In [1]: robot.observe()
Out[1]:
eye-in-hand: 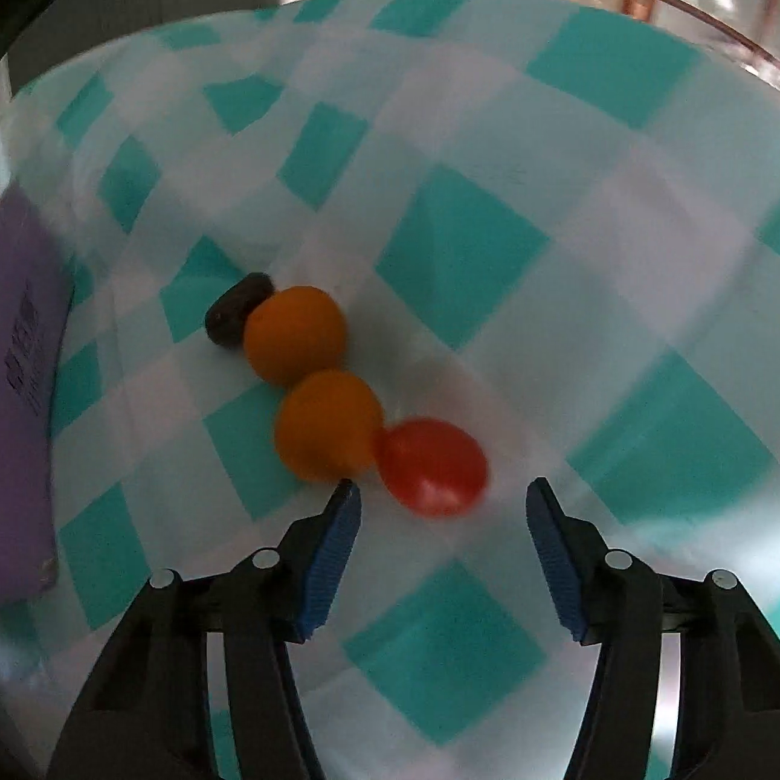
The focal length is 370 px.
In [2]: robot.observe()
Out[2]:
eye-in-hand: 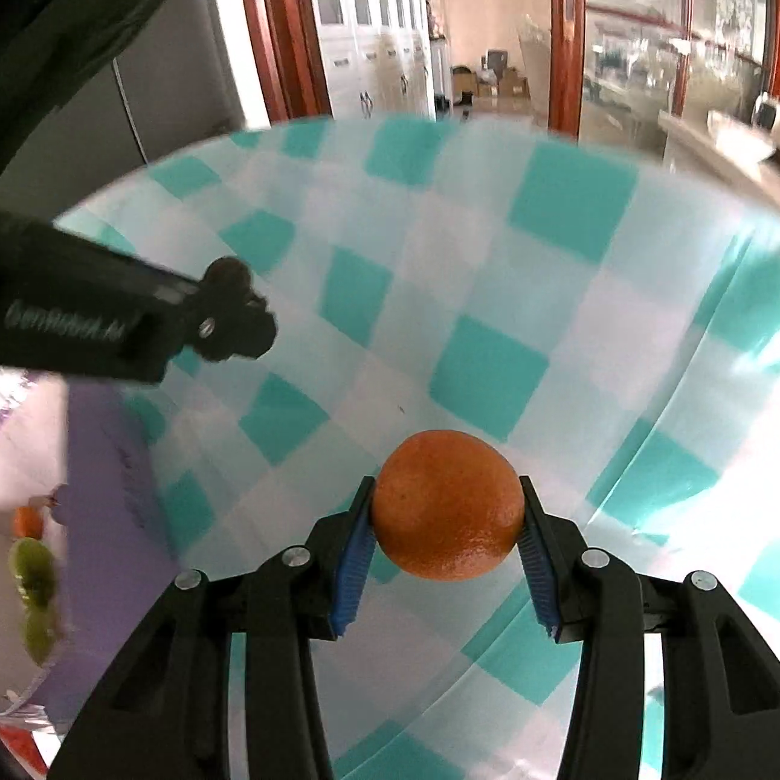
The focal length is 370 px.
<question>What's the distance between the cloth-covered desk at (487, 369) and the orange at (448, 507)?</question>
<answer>12.9 cm</answer>
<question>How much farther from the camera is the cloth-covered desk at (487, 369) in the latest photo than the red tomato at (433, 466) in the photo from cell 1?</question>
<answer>10.2 cm</answer>
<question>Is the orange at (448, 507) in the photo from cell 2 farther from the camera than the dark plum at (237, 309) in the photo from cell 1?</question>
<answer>no</answer>
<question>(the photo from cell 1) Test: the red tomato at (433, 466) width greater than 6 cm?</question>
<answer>no</answer>
